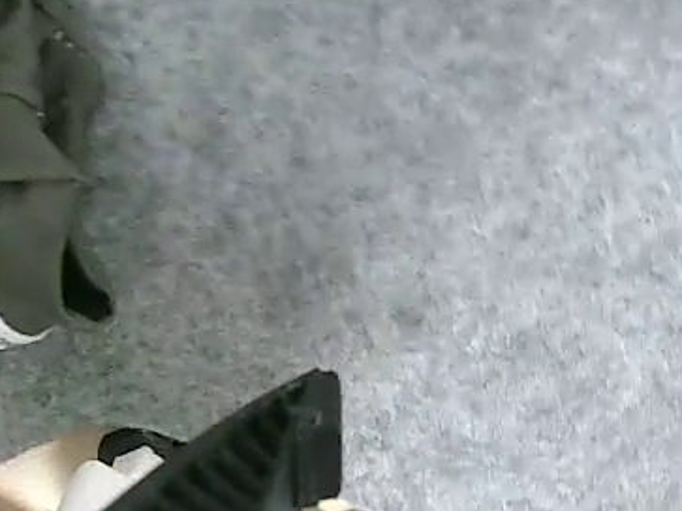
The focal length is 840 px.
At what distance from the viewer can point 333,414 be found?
123 millimetres

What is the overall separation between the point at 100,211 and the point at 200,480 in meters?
0.123

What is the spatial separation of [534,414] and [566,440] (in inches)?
0.52

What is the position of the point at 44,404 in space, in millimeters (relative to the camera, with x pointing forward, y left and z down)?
(221, 75, 38)

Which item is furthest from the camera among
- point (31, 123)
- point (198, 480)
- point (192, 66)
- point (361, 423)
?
point (361, 423)

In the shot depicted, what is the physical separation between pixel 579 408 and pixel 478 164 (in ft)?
0.250

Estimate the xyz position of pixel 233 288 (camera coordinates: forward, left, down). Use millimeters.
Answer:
(218, 27, 8)

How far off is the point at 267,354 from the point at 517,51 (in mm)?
100

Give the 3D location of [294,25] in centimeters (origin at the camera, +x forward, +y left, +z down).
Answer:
(20.2, 1.1, -5.4)

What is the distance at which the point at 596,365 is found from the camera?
23.0 cm

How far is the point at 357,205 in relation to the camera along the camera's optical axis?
21.4cm

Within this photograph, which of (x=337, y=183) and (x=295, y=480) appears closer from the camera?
(x=295, y=480)

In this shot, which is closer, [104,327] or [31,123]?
[31,123]

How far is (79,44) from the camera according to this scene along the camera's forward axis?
20.1 centimetres

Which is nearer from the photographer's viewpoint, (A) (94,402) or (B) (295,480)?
(B) (295,480)

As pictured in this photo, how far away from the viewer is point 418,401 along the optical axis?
23.0cm

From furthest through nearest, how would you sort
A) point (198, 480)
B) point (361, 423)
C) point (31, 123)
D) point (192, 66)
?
point (361, 423) > point (192, 66) > point (31, 123) > point (198, 480)

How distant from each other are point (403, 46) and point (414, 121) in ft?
0.060

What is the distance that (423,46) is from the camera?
0.205 metres

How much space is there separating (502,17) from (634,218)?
0.208 ft

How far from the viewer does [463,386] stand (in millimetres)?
229

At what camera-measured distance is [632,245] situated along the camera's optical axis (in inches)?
8.72

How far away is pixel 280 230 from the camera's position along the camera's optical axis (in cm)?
21.5
